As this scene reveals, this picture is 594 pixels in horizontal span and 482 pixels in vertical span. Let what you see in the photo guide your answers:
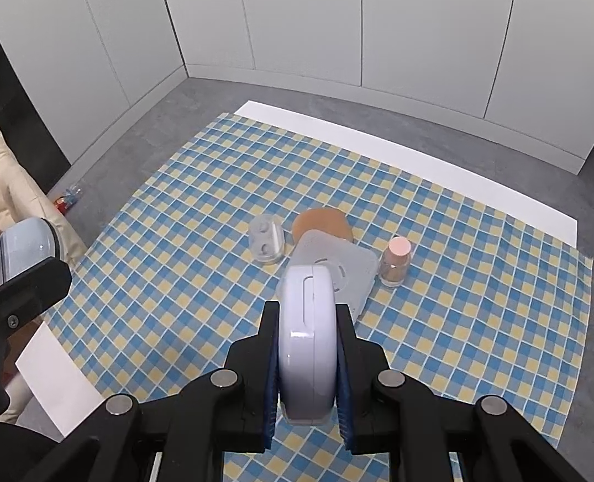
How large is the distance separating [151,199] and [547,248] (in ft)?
1.700

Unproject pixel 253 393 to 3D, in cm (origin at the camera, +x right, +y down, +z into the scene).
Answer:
(-1.1, 3.8, 7.8)

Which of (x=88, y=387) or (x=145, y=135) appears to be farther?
(x=145, y=135)

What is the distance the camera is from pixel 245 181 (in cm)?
43.2

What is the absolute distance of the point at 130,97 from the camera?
1.266 m

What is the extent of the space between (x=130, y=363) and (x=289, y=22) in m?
1.208

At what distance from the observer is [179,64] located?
143.9 centimetres

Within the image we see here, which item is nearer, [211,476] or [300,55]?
[211,476]

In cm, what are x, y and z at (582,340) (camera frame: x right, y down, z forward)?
(31.2, 11.5, 26.4)

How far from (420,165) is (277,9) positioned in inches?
39.04

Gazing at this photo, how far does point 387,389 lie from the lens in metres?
0.074

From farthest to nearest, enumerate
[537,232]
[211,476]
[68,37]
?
[68,37]
[537,232]
[211,476]

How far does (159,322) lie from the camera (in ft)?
1.097

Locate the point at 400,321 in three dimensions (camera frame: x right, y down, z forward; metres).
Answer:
(0.100, 0.078, 0.314)

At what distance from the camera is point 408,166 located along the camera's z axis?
422mm

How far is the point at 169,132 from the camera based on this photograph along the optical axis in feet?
4.187

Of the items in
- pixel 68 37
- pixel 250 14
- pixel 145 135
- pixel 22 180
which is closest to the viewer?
pixel 22 180

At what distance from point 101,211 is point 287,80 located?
899 mm

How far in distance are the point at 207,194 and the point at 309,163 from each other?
0.139 metres

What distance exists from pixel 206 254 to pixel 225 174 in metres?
0.125

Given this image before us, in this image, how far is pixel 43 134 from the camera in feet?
3.133

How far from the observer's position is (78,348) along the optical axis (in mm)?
321

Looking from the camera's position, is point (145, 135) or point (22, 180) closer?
point (22, 180)
